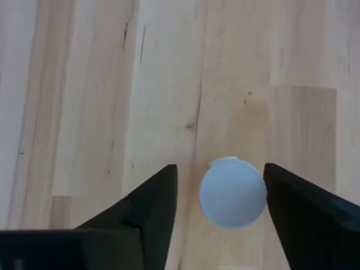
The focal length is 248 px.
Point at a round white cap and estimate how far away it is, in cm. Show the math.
Pixel: (232, 192)
Opposite edges: (232, 156), (232, 228)
Size in the image = 228 - 156 = 72 px
True size: about 2.7 cm
Depth = focal length * true size / size in the image = 248 * 2.7 / 72 = 9.3 cm
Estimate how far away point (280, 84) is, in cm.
15.9
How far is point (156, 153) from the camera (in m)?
0.155
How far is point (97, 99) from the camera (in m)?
0.159
